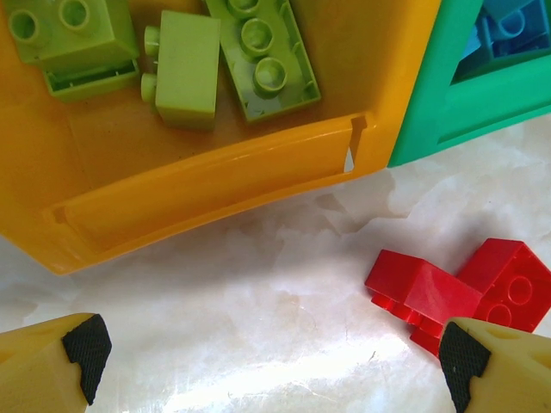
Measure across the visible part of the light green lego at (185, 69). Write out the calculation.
True size ~ 1.9 cm
Opposite edges: (157, 68), (217, 72)
Apparent size = sqrt((217 - 157)**2 + (72 - 68)**2) = 60 px
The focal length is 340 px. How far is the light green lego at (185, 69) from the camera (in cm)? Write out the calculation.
Distance from the camera = focal length * true size / apparent size = 340 * 1.9 / 60 = 10.8 cm
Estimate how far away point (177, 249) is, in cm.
14.2
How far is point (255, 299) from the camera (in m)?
0.148
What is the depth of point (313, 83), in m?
0.133
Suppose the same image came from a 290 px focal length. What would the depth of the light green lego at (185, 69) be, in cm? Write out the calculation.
Distance from the camera = focal length * true size / apparent size = 290 * 1.9 / 60 = 9.2 cm
